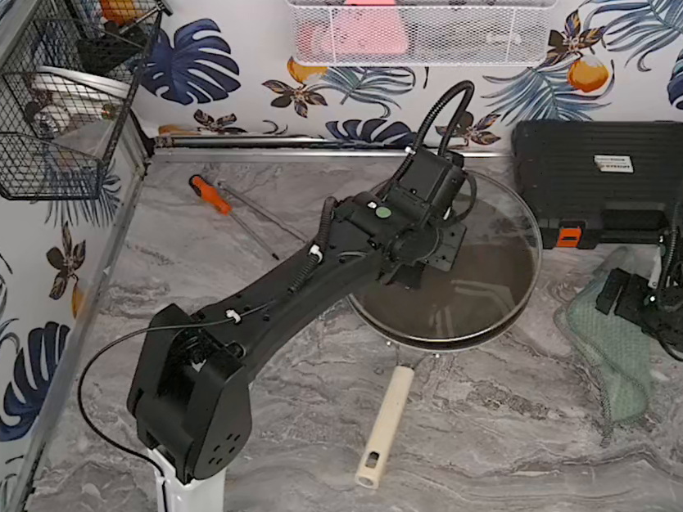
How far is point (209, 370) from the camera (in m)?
0.467
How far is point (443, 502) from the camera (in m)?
0.831
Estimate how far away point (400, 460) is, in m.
0.864
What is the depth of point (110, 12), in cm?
99.0
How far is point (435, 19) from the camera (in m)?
0.960
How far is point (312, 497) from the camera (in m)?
0.831
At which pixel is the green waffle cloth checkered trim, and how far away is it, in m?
(617, 352), 0.944 m
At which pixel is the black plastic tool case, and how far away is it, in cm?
(594, 181), 111.3 cm
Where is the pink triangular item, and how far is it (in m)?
(368, 23), 0.934 m
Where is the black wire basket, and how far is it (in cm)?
(41, 110), 85.2 cm
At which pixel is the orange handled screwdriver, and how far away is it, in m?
(198, 184), 1.161 m
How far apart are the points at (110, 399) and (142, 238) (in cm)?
31.1
